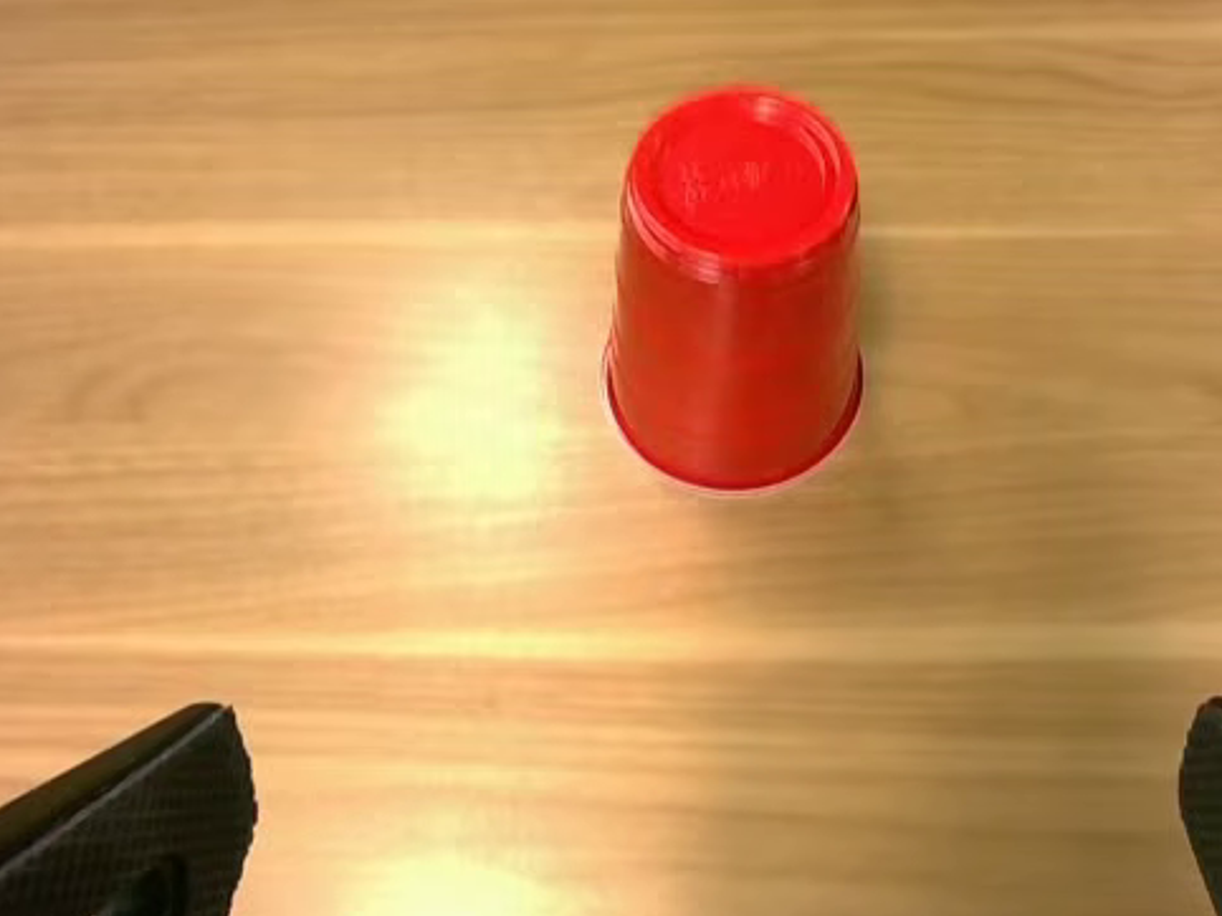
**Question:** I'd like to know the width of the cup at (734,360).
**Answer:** about 0.069 meters

